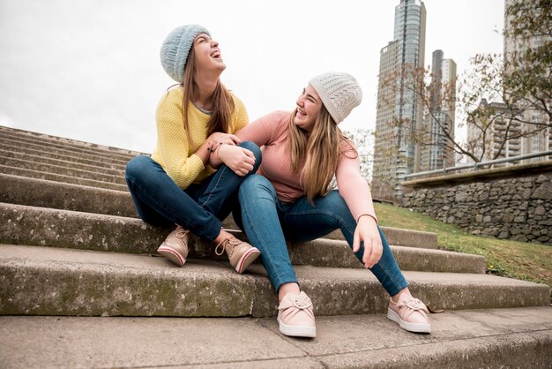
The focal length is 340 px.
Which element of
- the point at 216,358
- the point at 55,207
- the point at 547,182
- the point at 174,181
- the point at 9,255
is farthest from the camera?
the point at 547,182

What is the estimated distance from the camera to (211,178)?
1844mm

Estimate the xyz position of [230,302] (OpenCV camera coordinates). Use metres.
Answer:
(-0.19, 0.50, 1.44)

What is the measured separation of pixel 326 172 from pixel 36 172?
2.46m

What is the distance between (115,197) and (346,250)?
158 centimetres

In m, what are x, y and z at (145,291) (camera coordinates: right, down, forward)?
(-0.49, 0.41, 1.30)

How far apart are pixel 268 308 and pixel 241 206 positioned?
0.48 meters

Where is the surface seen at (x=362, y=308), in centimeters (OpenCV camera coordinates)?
(45, 65, 179)

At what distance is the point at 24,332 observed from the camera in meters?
1.01

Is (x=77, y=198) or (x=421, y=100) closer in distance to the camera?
(x=77, y=198)

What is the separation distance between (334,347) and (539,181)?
26.4 feet

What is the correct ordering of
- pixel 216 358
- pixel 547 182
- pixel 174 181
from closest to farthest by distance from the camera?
pixel 216 358 < pixel 174 181 < pixel 547 182

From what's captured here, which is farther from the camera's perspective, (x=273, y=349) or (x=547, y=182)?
(x=547, y=182)

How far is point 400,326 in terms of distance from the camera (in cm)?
161

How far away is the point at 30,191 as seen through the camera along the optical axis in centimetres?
202

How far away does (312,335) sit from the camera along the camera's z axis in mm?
1291

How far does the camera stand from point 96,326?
1140 millimetres

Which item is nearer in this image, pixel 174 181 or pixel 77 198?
pixel 174 181

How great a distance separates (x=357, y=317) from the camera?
5.62 feet

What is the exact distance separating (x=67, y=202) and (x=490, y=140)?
1604 centimetres

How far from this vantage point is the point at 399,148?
14.6 meters

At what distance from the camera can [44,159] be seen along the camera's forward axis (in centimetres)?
376

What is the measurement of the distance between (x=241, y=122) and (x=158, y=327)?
126 cm
